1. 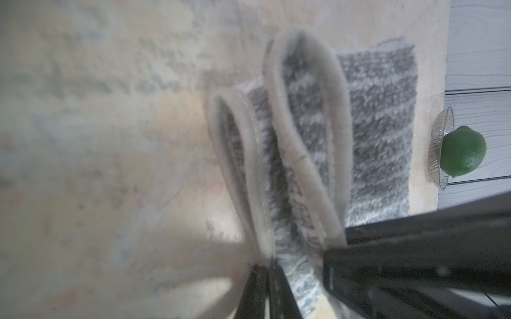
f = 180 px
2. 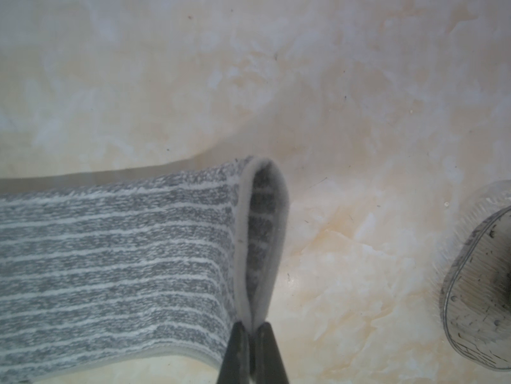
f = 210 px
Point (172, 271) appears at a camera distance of 0.158 m.
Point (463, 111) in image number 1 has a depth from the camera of 0.415 m.
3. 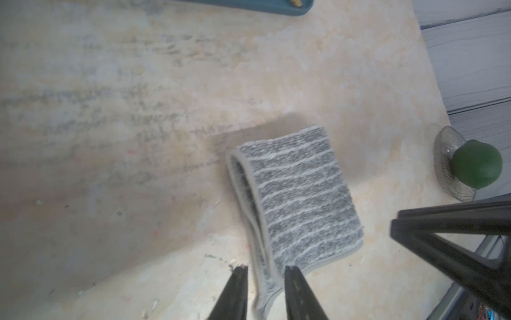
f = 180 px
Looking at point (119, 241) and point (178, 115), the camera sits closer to point (119, 241).
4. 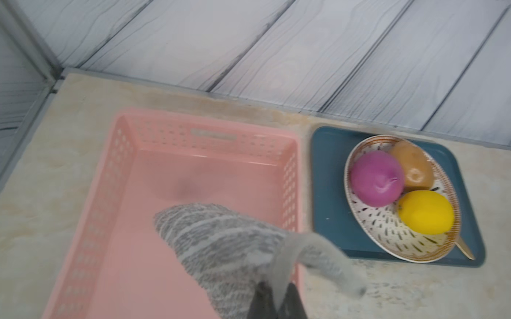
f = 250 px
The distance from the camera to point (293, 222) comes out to 0.321 m.
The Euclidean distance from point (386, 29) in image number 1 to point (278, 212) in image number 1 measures 0.205 m.
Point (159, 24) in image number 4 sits 0.374 m from the camera.
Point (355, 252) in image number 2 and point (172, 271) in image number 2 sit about 0.148 m from each other.
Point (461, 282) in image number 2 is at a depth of 0.193 m.
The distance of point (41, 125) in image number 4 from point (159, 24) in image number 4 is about 0.234 m.
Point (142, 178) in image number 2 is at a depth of 0.154 m.
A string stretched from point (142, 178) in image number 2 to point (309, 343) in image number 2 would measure 0.189 m.
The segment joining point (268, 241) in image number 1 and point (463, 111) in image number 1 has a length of 0.597 m.
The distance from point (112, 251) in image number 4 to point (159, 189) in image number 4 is 0.092 m.
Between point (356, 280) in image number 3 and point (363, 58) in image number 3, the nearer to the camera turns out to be point (356, 280) in image number 3.
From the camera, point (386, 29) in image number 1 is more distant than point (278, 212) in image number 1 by 0.092 m.
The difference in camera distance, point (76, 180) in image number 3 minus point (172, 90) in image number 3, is -0.037 m.
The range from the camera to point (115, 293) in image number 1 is 0.057 m.
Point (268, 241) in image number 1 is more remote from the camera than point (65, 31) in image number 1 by 0.036 m.
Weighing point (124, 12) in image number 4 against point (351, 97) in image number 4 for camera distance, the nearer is point (124, 12) in image number 4.
